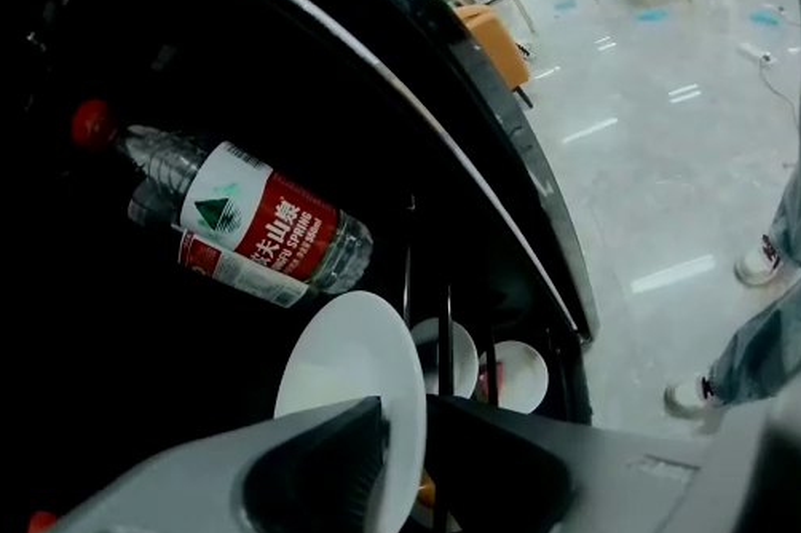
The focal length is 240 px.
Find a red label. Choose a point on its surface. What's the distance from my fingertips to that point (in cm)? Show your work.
Where the fingertips would meet: at (406, 394), depth ~ 11.0 cm
Red label: at (289, 233), depth ~ 13.8 cm
Ahead = object depth - fingertip depth = 13.8 - 11.0 = 2.8 cm
Right of the fingertips ~ -6.9 cm
Down from the fingertips ~ -8.4 cm
Distance = sqrt(ahead**2 + right**2 + down**2) = sqrt(2.8**2 + (-6.9)**2 + (-8.4)**2) = 11.2 cm
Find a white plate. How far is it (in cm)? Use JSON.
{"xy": [463, 350], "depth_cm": 33.3}
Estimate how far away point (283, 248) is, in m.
0.140
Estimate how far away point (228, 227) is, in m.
0.121
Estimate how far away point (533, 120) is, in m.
0.958
